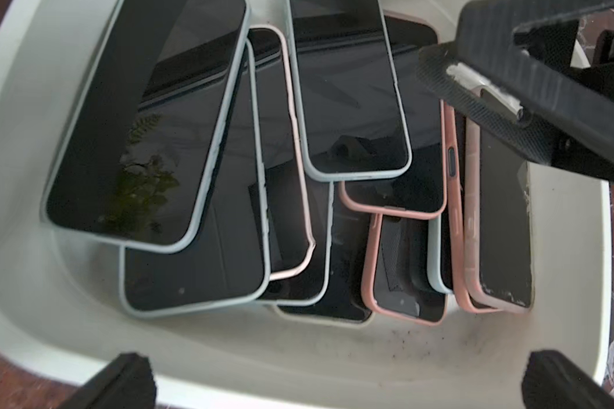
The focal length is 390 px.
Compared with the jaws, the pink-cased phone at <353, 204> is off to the right.
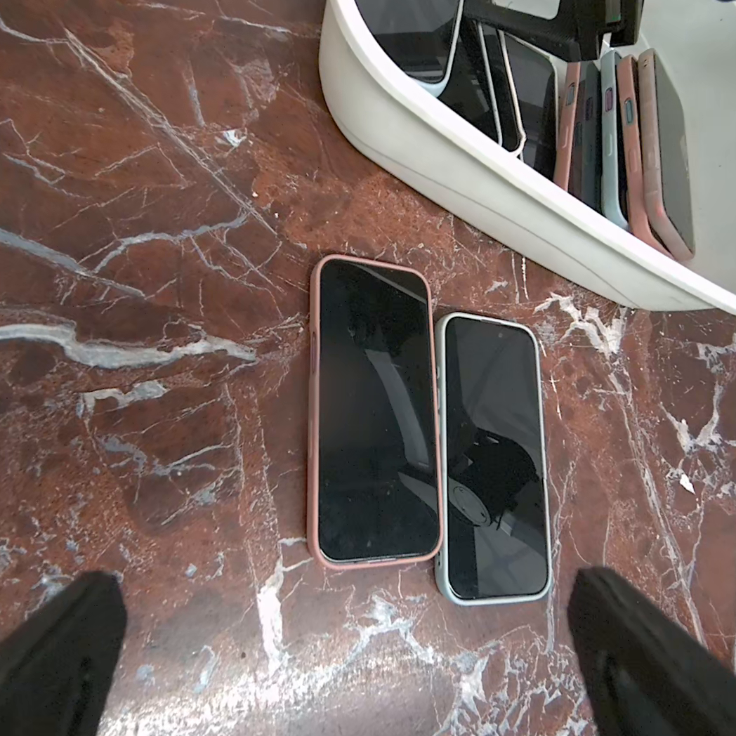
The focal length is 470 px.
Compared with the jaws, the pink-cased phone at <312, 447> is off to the left.
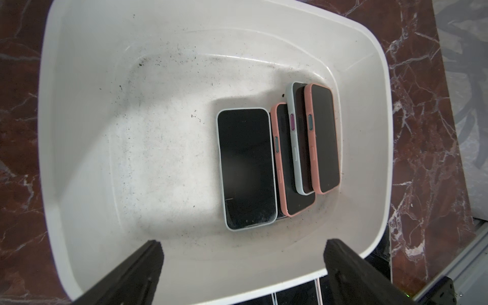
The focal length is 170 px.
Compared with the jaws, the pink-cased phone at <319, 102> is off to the right.
